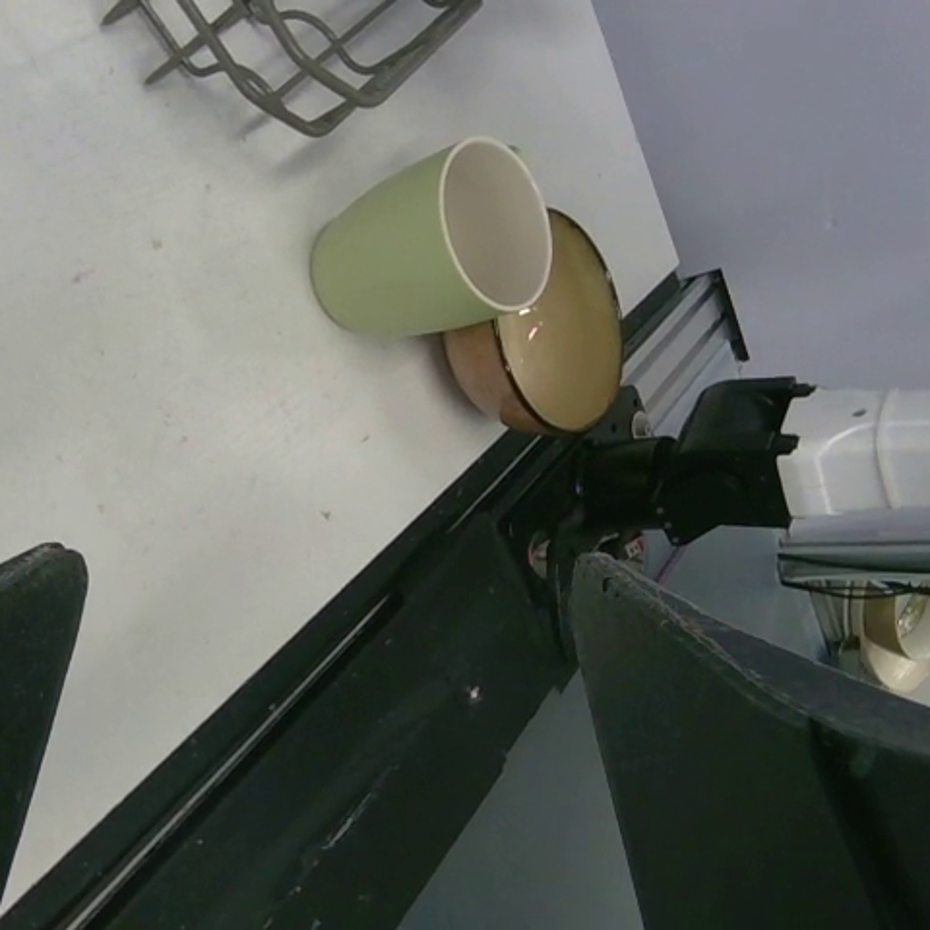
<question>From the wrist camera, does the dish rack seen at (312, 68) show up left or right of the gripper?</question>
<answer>left</answer>
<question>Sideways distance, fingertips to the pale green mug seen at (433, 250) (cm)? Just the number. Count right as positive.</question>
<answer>+3.8</answer>
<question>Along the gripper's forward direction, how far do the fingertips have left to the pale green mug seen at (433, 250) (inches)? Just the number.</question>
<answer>8.9</answer>
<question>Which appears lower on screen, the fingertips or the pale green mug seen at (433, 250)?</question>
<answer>the fingertips</answer>
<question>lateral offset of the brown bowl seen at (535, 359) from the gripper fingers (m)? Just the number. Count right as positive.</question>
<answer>+0.114</answer>
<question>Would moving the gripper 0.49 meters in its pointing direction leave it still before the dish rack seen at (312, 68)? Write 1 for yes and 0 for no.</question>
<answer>0</answer>
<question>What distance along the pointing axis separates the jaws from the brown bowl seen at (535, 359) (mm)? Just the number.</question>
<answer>299</answer>
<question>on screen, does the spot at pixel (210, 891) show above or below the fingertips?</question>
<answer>below</answer>
